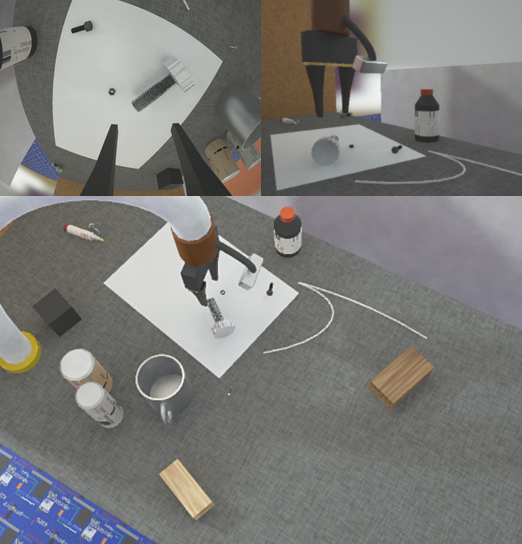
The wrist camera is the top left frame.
In this image, the cube located at 169,179 is behind the can located at 221,160 by roughly 85 millimetres.
The depth of the bolt located at 165,84 is 141 millimetres.
The distance between the lens and the spot at 219,99 is 185 millimetres.
The camera's distance to the spot at 62,20 comes out to 121 millimetres.
Between the spot at 114,35 and the spot at 22,88, the greater distance from the camera belongs to the spot at 22,88.
The image puts the nut located at 110,92 at a depth of 179 millimetres.
The camera is separated from the spot at 182,112 by 202 millimetres.
